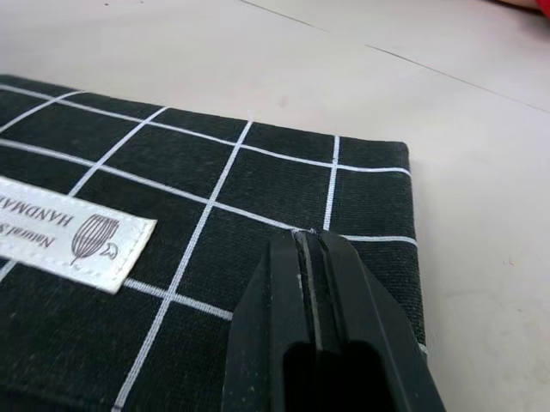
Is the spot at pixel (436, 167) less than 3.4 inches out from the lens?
no

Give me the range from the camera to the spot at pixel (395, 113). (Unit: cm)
19.4 centimetres

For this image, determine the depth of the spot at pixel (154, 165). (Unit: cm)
12.7 centimetres

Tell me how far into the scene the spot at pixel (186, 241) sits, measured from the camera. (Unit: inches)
4.1 inches

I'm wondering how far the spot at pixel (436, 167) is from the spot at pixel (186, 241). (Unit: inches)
4.8 inches

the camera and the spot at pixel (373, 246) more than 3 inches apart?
yes

